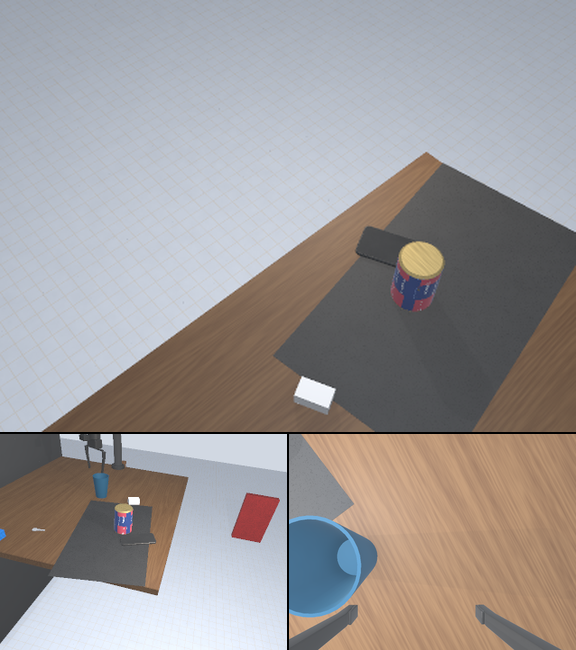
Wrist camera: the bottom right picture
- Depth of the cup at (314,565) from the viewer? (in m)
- 0.203 metres
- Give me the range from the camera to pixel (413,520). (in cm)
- 26.2 centimetres
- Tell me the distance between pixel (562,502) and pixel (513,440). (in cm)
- 11.3 centimetres
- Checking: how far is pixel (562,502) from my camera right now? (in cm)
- 27.6 centimetres
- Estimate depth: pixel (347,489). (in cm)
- 25.6 centimetres
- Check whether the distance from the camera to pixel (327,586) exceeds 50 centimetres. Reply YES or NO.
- NO
